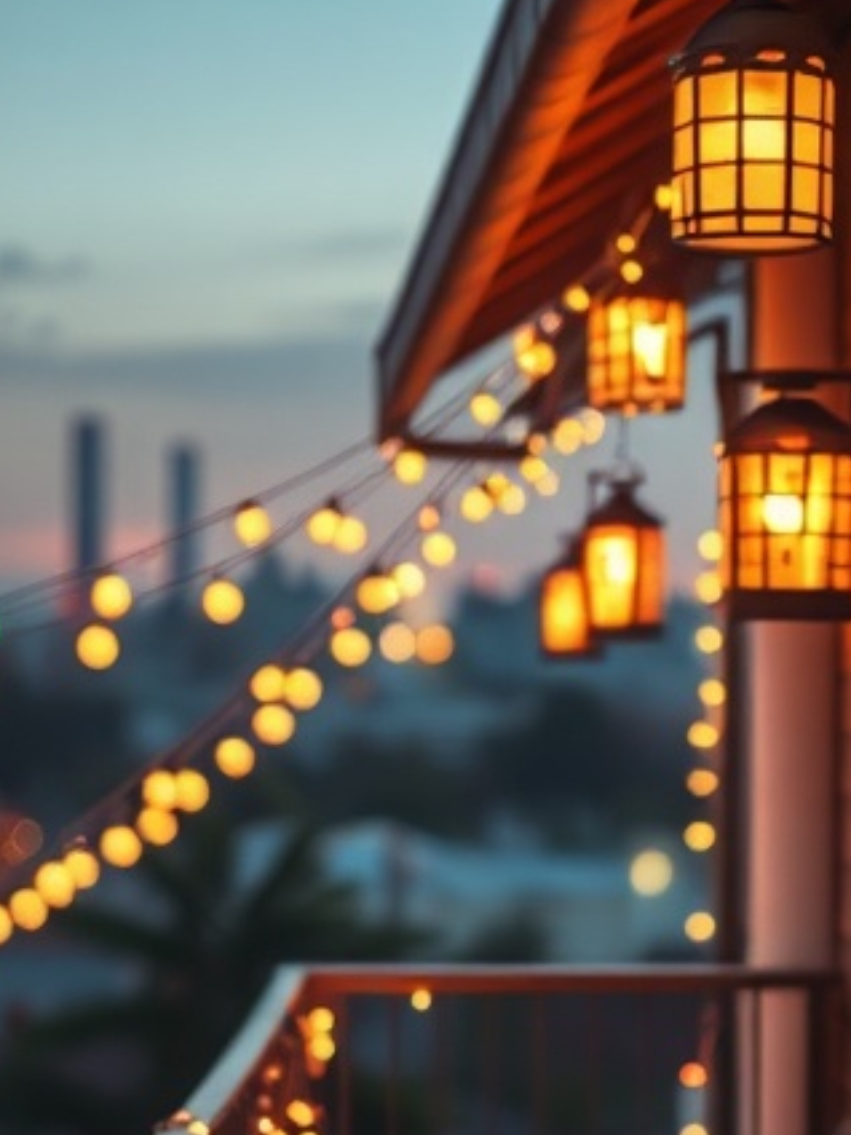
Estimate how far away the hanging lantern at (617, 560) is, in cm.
559.0
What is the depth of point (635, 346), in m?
5.145
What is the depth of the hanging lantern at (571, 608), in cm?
619.9
